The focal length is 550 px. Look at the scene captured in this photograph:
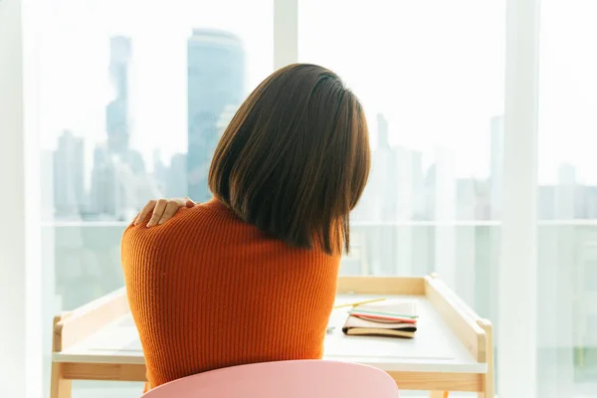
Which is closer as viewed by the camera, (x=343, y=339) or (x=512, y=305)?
(x=343, y=339)

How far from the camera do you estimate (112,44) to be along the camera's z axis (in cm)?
195

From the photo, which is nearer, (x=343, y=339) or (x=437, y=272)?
(x=343, y=339)

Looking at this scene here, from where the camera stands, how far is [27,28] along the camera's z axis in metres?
1.92

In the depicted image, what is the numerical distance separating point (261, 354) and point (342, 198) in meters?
0.27

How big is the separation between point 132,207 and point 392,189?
3.02 ft

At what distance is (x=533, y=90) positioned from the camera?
180 cm

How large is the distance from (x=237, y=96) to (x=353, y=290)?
0.79 metres

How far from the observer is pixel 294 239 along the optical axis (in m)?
0.80

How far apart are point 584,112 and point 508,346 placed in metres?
0.81

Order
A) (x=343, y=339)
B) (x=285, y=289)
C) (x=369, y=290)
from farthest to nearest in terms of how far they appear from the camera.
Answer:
1. (x=369, y=290)
2. (x=343, y=339)
3. (x=285, y=289)

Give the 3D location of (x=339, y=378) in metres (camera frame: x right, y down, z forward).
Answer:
(0.05, 0.23, 0.72)

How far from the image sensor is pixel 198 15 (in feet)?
6.32

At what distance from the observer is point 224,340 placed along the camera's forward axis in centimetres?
79

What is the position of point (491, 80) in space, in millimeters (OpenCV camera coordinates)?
(646, -399, 1852)

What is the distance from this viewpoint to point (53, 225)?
2.01 m

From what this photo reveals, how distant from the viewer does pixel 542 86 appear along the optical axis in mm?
1809

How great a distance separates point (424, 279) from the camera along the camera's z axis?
5.48 feet

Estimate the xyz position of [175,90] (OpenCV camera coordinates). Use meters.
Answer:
(-0.43, -0.38, 1.95)

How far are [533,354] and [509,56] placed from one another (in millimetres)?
995

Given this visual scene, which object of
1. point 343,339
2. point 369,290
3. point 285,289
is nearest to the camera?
point 285,289

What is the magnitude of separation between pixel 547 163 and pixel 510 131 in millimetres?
159

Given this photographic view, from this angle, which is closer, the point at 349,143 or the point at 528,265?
the point at 349,143
